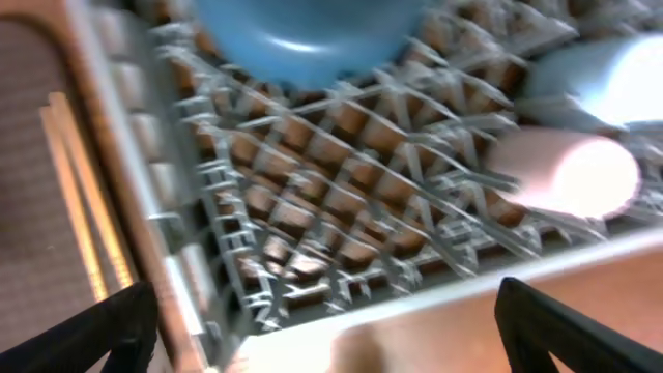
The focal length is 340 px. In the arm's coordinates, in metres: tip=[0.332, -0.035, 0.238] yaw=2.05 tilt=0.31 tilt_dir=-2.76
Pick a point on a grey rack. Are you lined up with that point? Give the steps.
Grey rack: at (341, 206)
Where the gripper would land: (321, 191)
Offset right in the image ≈ 0.020 m
Offset up in the image ≈ -0.016 m
Image right, in the arm's axes = (cos(yaw), sin(yaw)) = (cos(2.05), sin(2.05)) = (-0.461, 0.887)
Image up, in the arm's axes = (-sin(yaw), cos(yaw)) = (-0.887, -0.461)
Move = offset right × image right + offset up × image up = 0.020 × (-0.461, 0.887) + (-0.016) × (-0.887, -0.461) = (0.005, 0.025) m
Target = tip + move = (0.332, -0.035) + (0.005, 0.025) = (0.337, -0.010) m
Length of the move = √(0.005² + 0.025²) = 0.025 m
Lined up (within 0.02 m)? 0.025 ≥ 0.02, so no
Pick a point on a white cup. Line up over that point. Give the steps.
White cup: at (570, 170)
Where the gripper would land: (321, 191)
Offset right in the image ≈ 0.174 m
Offset up in the image ≈ 0.030 m
Image right, in the arm's axes = (cos(yaw), sin(yaw)) = (cos(2.05), sin(2.05)) = (-0.461, 0.887)
Image up, in the arm's axes = (-sin(yaw), cos(yaw)) = (-0.887, -0.461)
Move = offset right × image right + offset up × image up = 0.174 × (-0.461, 0.887) + 0.030 × (-0.887, -0.461) = (-0.107, 0.141) m
Target = tip + move = (0.332, -0.035) + (-0.107, 0.141) = (0.225, 0.106) m
Length of the move = √((-0.107)² + 0.141²) = 0.177 m
Lined up before the move (within 0.02 m)? 0.177 ≥ 0.02, so no
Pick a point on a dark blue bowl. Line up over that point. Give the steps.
Dark blue bowl: at (300, 31)
Where the gripper would land: (321, 191)
Offset right in the image ≈ -0.015 m
Offset up in the image ≈ 0.123 m
Image right, in the arm's axes = (cos(yaw), sin(yaw)) = (cos(2.05), sin(2.05)) = (-0.461, 0.887)
Image up, in the arm's axes = (-sin(yaw), cos(yaw)) = (-0.887, -0.461)
Move = offset right × image right + offset up × image up = -0.015 × (-0.461, 0.887) + 0.123 × (-0.887, -0.461) = (-0.102, -0.070) m
Target = tip + move = (0.332, -0.035) + (-0.102, -0.070) = (0.230, -0.105) m
Length of the move = √((-0.102)² + (-0.070)²) = 0.124 m
Lined up before the move (within 0.02 m)? 0.124 ≥ 0.02, so no
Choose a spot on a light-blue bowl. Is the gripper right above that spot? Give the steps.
Light-blue bowl: at (611, 83)
Where the gripper would land: (321, 191)
Offset right in the image ≈ 0.199 m
Offset up in the image ≈ 0.089 m
Image right, in the arm's axes = (cos(yaw), sin(yaw)) = (cos(2.05), sin(2.05)) = (-0.461, 0.887)
Image up, in the arm's axes = (-sin(yaw), cos(yaw)) = (-0.887, -0.461)
Move = offset right × image right + offset up × image up = 0.199 × (-0.461, 0.887) + 0.089 × (-0.887, -0.461) = (-0.171, 0.135) m
Target = tip + move = (0.332, -0.035) + (-0.171, 0.135) = (0.161, 0.100) m
Length of the move = √((-0.171)² + 0.135²) = 0.218 m
Lined up (within 0.02 m)? 0.218 ≥ 0.02, so no
